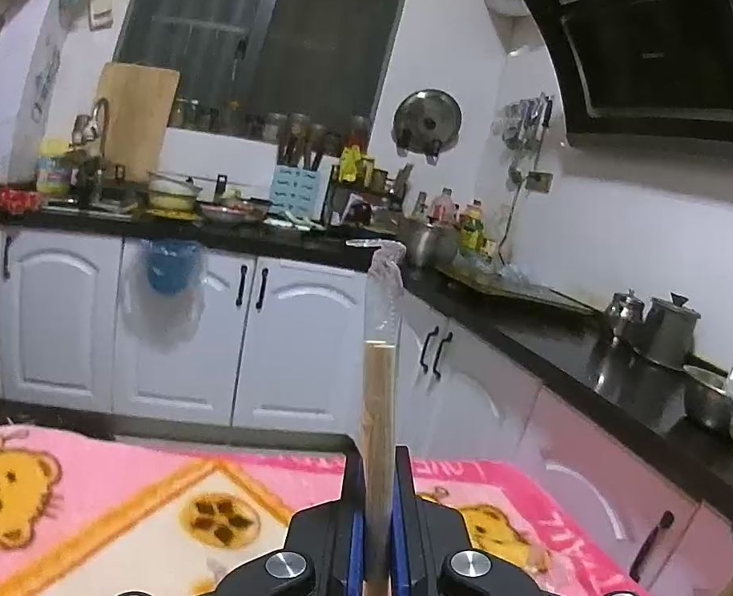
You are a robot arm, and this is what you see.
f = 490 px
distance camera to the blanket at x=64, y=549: 37 cm
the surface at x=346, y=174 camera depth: 194 cm
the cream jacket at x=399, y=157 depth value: Not in view
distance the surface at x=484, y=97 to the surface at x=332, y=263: 119 cm
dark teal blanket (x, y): No dark teal blanket in this image
